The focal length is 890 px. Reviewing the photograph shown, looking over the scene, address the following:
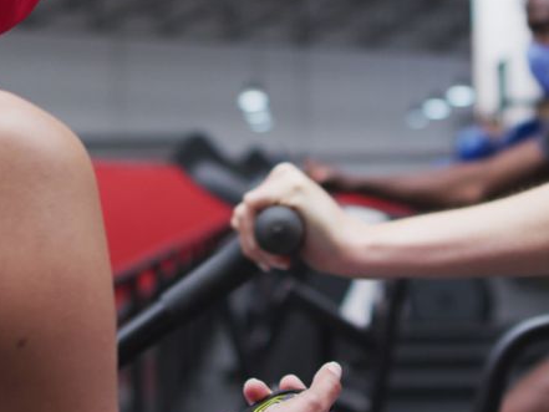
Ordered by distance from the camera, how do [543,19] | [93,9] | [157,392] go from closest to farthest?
1. [543,19]
2. [157,392]
3. [93,9]

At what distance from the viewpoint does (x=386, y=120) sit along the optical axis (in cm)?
1878

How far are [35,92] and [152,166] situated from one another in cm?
985

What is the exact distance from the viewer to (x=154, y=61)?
18183mm

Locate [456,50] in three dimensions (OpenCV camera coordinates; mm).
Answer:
(4024, -3443, 19398)

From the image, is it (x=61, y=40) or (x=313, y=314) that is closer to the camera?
(x=313, y=314)

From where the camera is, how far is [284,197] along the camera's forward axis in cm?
94

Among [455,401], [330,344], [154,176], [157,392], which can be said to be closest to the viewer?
[330,344]

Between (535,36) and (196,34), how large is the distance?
17.7m

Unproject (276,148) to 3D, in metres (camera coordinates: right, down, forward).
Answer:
(0.06, -1.13, 17.49)

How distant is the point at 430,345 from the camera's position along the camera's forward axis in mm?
5512

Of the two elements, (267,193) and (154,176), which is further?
(154,176)

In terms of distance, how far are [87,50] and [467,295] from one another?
1325 centimetres

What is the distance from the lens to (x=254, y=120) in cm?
1813

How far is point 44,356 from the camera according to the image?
1.82 ft

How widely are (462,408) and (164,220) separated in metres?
4.44

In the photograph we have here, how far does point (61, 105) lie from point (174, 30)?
292 centimetres

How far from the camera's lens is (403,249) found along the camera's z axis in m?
0.89

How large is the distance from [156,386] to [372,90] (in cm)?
1558

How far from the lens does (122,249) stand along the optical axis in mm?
7514

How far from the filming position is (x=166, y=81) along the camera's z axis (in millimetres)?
18182

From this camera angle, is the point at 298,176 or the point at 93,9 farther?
the point at 93,9

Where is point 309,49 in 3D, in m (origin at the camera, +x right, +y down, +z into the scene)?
(0.74, -3.33, 18.78)
